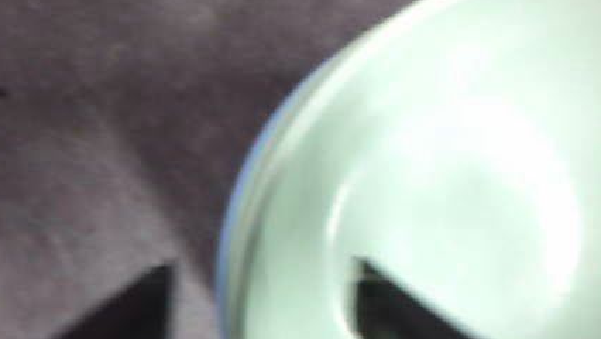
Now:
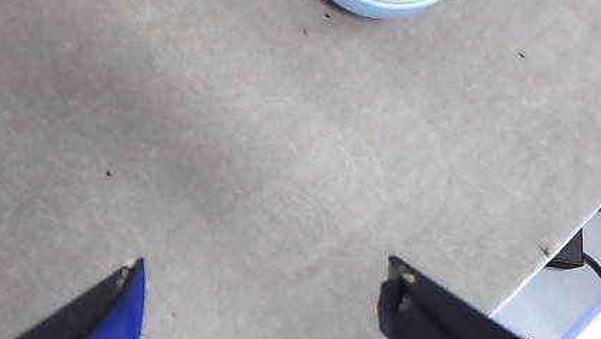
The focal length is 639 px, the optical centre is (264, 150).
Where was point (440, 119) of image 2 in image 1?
out of view
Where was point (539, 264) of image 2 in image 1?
out of view
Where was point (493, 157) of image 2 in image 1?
out of view
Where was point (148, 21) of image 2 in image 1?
out of view
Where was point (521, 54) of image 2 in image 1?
out of view
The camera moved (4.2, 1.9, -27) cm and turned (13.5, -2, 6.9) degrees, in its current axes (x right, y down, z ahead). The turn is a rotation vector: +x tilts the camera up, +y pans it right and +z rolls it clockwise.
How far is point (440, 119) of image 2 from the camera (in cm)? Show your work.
Match in image 1: out of view, so can't triangulate
Estimated depth ≈ 51.0 cm
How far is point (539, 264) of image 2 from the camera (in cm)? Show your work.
Match in image 1: out of view, so can't triangulate
Estimated depth ≈ 48.0 cm
